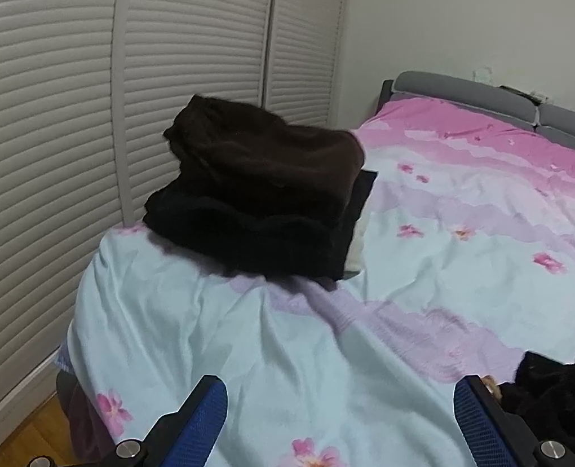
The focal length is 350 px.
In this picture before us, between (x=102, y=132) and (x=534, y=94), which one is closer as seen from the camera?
(x=102, y=132)

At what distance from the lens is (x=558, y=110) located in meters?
1.58

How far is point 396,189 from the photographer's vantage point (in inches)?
28.55

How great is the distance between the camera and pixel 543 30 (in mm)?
1548

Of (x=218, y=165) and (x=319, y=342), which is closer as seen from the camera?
(x=319, y=342)

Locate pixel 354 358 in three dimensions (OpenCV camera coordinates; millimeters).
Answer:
(66, 125, 325)

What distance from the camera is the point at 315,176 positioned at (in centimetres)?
40.7

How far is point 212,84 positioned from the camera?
1.36 m

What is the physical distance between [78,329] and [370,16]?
101.09 inches

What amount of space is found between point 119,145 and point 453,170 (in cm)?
101.0

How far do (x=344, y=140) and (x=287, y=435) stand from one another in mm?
401

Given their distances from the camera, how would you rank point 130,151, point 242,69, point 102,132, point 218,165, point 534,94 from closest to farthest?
1. point 218,165
2. point 102,132
3. point 130,151
4. point 242,69
5. point 534,94

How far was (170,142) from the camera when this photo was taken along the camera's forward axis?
0.44 metres

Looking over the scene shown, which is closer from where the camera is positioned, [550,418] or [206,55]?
[550,418]

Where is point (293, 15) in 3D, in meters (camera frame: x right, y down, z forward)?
(-0.017, -1.226, 1.667)

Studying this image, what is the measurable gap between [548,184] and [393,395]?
1.04m

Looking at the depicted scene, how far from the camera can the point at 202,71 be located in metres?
1.27

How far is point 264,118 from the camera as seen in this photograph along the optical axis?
0.50m

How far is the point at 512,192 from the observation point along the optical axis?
2.335ft

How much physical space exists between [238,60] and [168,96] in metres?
0.46

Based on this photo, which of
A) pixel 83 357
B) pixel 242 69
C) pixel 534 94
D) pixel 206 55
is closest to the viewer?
pixel 83 357

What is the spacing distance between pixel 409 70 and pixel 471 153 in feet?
3.71

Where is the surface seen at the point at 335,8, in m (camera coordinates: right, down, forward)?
(0.256, -1.587, 2.034)
